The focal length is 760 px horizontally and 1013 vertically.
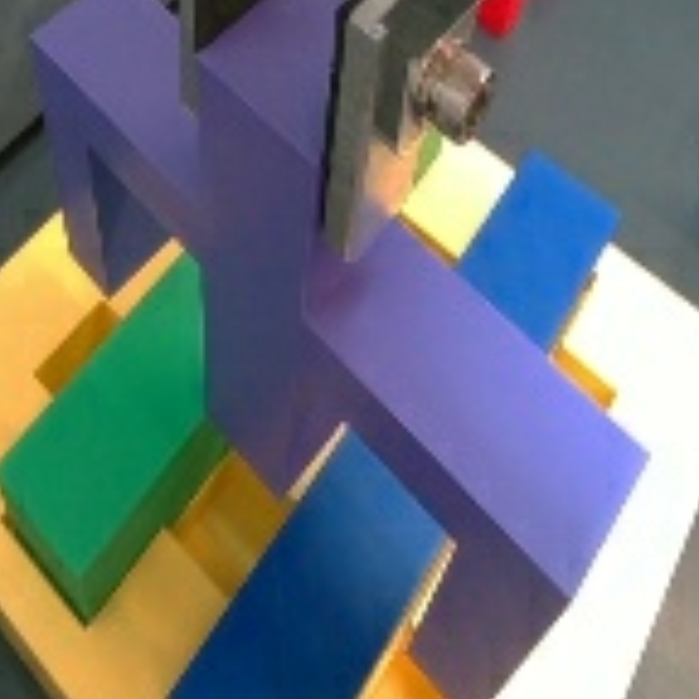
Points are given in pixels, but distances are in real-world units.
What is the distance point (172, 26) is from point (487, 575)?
4.95 inches

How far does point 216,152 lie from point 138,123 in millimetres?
37

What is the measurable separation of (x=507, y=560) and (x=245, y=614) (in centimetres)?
8.0

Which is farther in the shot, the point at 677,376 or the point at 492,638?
the point at 677,376

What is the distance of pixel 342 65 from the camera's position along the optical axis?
0.387ft

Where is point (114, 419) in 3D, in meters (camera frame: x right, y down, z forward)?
(-0.070, 0.016, 0.220)

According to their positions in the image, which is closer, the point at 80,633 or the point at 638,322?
the point at 80,633

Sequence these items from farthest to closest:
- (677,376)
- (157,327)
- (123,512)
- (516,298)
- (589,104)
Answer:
(589,104)
(677,376)
(516,298)
(157,327)
(123,512)

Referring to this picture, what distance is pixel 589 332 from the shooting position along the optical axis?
297 mm

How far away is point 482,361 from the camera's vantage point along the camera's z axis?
16.0cm

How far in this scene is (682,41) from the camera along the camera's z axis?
474 millimetres

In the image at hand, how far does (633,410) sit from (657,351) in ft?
0.081

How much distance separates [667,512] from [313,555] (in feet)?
0.423

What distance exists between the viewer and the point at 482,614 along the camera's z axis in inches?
6.48

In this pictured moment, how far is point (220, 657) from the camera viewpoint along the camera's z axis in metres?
0.195

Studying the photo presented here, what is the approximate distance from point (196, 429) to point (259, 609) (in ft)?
0.154

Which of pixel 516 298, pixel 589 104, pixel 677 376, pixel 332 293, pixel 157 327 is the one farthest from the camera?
pixel 589 104

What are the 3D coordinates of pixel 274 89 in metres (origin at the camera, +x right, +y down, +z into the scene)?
(-0.014, -0.036, 0.138)

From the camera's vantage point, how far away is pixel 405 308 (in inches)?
6.41

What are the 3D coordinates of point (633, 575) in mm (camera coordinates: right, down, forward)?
(89, 53, 258)

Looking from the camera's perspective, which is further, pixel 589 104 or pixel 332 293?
pixel 589 104

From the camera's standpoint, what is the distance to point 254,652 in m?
0.197

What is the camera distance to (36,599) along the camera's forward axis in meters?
0.220
